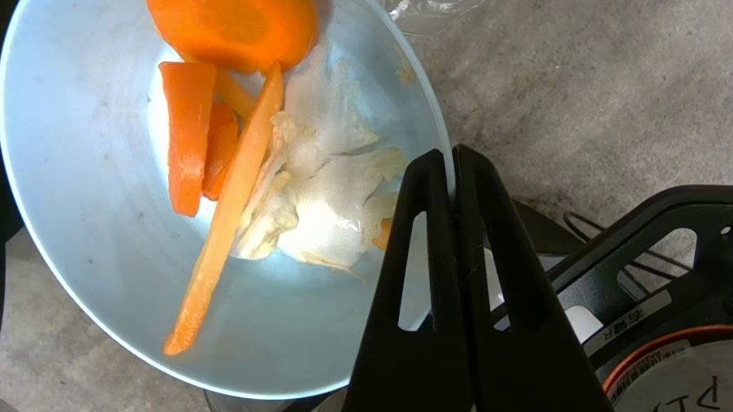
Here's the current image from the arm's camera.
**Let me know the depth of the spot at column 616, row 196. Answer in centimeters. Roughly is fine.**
Roughly 71 cm from the viewpoint.

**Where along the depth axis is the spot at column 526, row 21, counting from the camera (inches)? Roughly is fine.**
About 25 in from the camera.

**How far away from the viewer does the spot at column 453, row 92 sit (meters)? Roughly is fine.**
Its depth is about 0.69 m.

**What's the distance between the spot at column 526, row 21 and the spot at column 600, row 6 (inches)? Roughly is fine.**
Straight line: 4 in.

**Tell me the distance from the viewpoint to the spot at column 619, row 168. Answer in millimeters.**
Maybe 691 mm.

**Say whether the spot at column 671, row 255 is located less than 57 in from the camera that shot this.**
Yes

